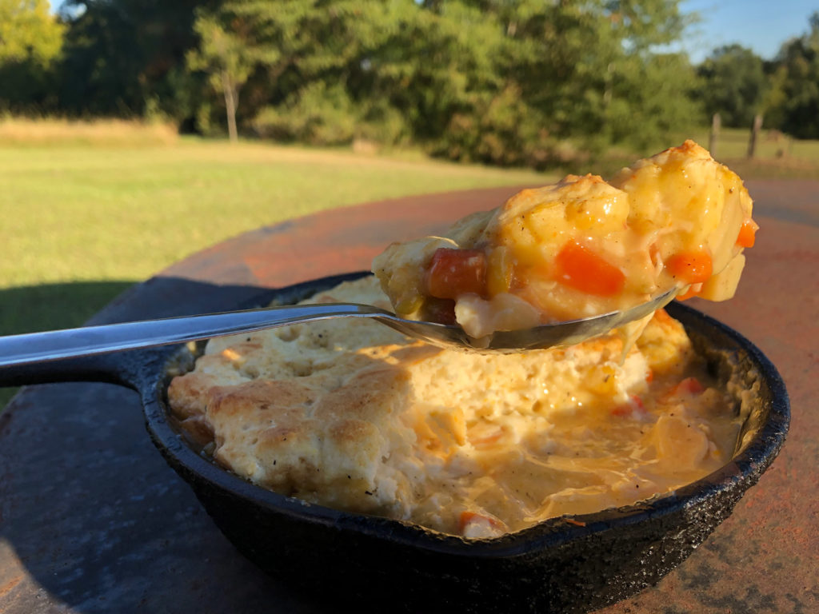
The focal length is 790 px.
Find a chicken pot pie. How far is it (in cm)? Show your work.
Position in the image: (458, 420)
Edge pixels: (172, 408), (737, 432)
Apparent span = sqrt((737 - 172)^2 + (432 - 408)^2) = 566 px
Real span: about 15.1 cm
Depth = focal length * real span / apparent span = 790 * 15.1 / 566 = 21.1 cm
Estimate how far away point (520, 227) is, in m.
0.192
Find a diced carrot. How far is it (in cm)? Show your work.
Position in the image: (588, 271)
Edge pixels: (557, 256), (621, 288)
Apparent span = sqrt((621 - 557)^2 + (288 - 256)^2) = 72 px
Real span: about 1.7 cm
Depth = focal length * real span / apparent span = 790 * 1.7 / 72 = 18.7 cm
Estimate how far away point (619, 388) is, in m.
0.233
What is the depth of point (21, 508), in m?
0.226
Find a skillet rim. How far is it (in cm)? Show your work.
Position in the image: (508, 542)
Edge pixels: (159, 448), (773, 458)
Apparent span = sqrt((773 - 159)^2 + (458 - 448)^2) = 614 px
Real span: about 13.1 cm
Depth = focal length * real span / apparent span = 790 * 13.1 / 614 = 16.9 cm
